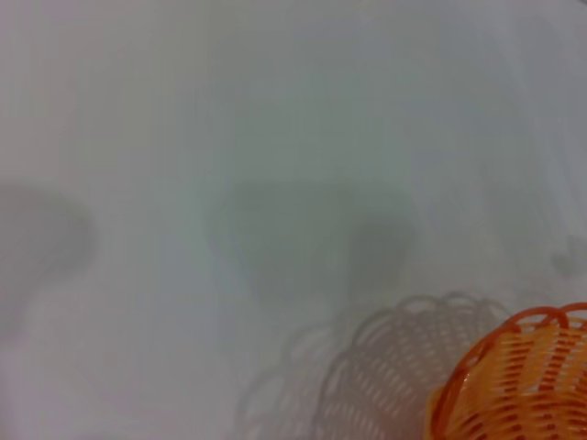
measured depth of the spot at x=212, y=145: 22.8 centimeters.
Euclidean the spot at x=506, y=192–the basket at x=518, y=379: 12.9 centimeters.
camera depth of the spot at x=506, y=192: 34.2 centimeters.
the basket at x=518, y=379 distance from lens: 25.3 centimeters.
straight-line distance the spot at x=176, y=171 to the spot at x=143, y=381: 7.8 centimeters.
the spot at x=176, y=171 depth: 21.5 centimeters.
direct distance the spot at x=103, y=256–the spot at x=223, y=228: 4.8 centimeters.
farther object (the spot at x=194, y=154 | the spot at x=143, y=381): The spot at x=194, y=154.
